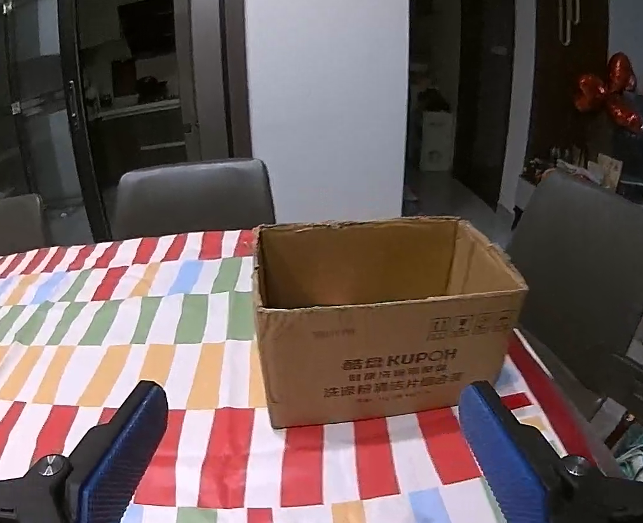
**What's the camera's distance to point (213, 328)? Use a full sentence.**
Point (213, 328) appears at a camera distance of 49.5 centimeters.

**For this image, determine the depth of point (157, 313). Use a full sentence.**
From the lens, point (157, 313) is about 52.1 centimeters away.

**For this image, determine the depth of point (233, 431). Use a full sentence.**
Measured from the camera, point (233, 431) is 35.3 centimeters away.

